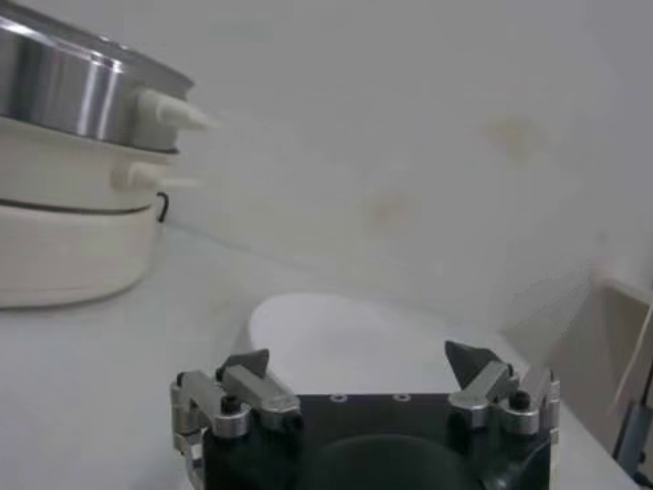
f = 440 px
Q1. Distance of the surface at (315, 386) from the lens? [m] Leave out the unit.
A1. 0.379

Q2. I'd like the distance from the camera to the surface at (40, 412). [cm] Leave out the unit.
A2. 26.9

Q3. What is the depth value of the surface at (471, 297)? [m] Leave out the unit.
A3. 0.780

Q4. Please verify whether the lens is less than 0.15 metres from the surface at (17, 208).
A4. no

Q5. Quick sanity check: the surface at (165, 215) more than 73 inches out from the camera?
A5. no

